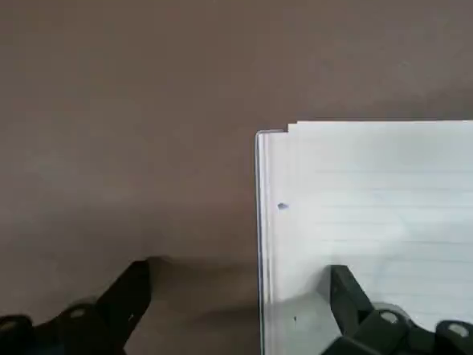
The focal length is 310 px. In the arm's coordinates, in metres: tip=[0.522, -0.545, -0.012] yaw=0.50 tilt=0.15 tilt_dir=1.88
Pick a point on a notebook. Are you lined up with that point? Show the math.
Notebook: pixel (405, 202)
Going straight down, the gripper lands at: (241, 267)
Gap right in the picture ≈ 0.076 m
Gap up in the picture ≈ 0.034 m
Picture right, in the arm's axes = (cos(yaw), sin(yaw)) = (cos(0.50), sin(0.50)) = (0.878, 0.479)
Picture up, in the arm's axes = (-sin(yaw), cos(yaw)) = (-0.479, 0.878)
Move = gap right × picture right + gap up × picture up = 0.076 × (0.878, 0.479) + 0.034 × (-0.479, 0.878) = (0.050, 0.066) m
Goal = tip + move = (0.522, -0.545) + (0.050, 0.066) = (0.572, -0.479) m
Length of the move = √(0.050² + 0.066²) = 0.083 m
Lined up (within 0.02 m)? 0.083 ≥ 0.02, so no
